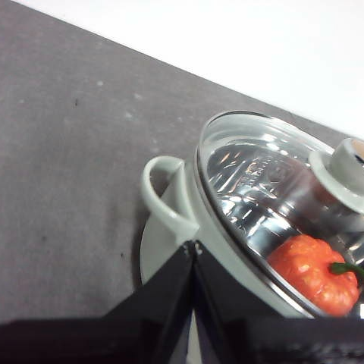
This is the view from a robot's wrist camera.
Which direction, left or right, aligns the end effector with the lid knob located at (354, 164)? right
